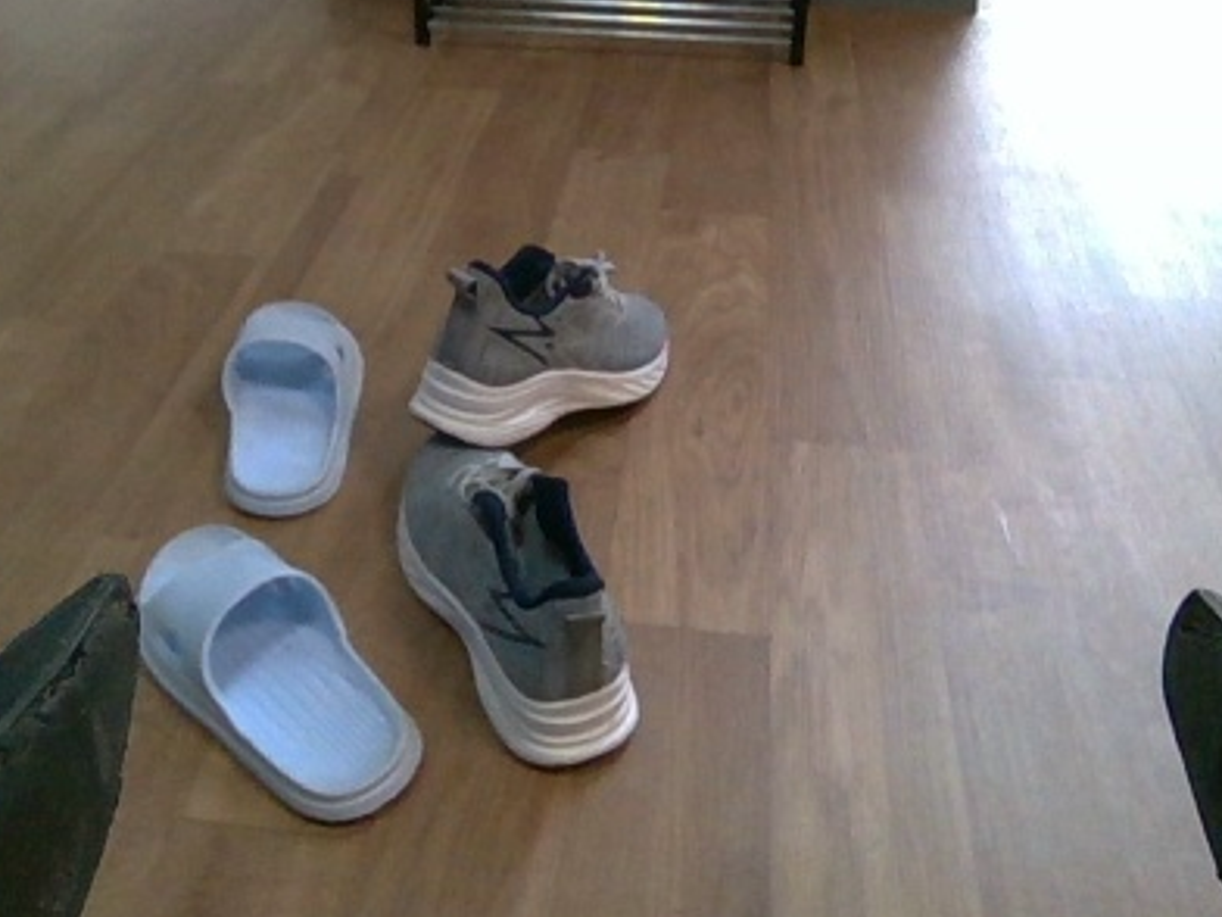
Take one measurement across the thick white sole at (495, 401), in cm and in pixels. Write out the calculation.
True size ≈ 17.7 cm
Endpoints: (412, 406), (649, 393)
Apparent size = √((649 − 412)² + (406 − 393)²) = 237 px
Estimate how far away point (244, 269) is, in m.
1.125
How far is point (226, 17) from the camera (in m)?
1.716
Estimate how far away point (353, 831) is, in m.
0.648
